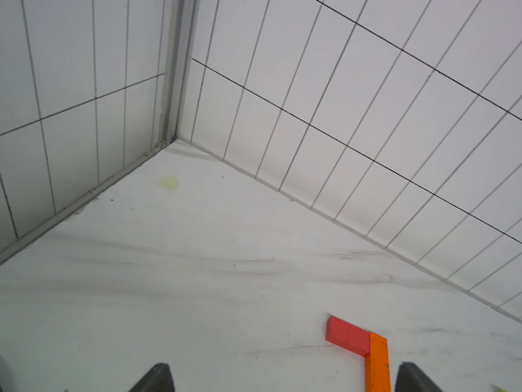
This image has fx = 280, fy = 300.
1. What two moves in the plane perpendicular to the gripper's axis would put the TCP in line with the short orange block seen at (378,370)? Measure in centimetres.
right 12.8 centimetres, down 23.6 centimetres
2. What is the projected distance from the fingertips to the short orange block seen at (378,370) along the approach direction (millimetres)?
174 millimetres
